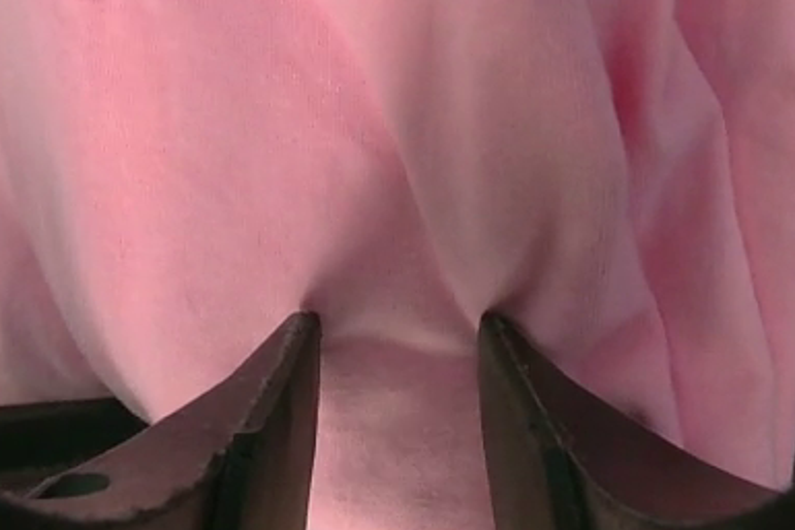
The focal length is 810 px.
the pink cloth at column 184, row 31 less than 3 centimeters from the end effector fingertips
nope
